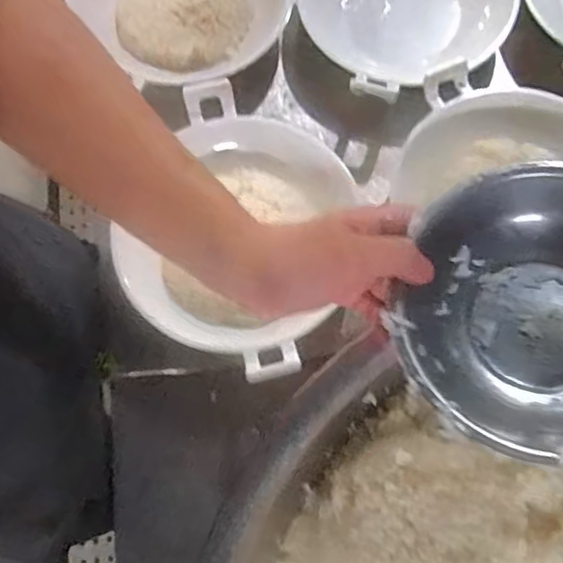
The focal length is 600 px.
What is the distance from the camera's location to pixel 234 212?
14.88 inches

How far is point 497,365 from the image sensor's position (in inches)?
14.97

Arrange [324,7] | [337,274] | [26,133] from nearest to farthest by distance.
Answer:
[337,274] → [26,133] → [324,7]

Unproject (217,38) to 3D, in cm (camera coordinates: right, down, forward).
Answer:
(-7.4, -28.5, 70.2)

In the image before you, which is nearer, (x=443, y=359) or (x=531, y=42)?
(x=443, y=359)

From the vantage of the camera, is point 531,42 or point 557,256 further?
point 531,42

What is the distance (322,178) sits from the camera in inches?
25.86

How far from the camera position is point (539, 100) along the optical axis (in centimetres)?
64.7

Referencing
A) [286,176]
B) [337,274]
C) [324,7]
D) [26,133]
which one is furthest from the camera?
[324,7]

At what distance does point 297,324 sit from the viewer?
0.578m

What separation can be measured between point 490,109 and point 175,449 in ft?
1.679

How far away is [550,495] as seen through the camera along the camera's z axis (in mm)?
438

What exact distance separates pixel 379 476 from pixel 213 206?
24.5 cm

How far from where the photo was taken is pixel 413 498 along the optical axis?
442mm

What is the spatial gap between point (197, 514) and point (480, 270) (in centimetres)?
39.7

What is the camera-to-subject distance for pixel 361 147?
0.698 meters

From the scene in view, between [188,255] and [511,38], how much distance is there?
1.767 ft

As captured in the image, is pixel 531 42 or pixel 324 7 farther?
pixel 324 7

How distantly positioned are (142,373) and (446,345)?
14.40 inches

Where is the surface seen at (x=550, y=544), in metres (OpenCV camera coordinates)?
(0.198, 0.193, 0.429)

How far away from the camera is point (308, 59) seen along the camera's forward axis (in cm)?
71.0

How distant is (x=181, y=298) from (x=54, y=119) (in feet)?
0.876

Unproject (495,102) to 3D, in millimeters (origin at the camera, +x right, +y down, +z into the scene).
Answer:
(242, -202, 657)
